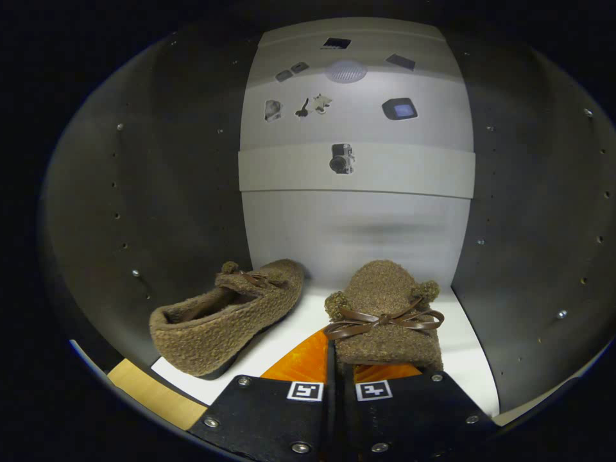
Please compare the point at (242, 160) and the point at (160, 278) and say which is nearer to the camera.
The point at (160, 278)

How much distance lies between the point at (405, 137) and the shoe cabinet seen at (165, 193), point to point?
28.8 cm

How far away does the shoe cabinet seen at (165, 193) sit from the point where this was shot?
18.2 cm

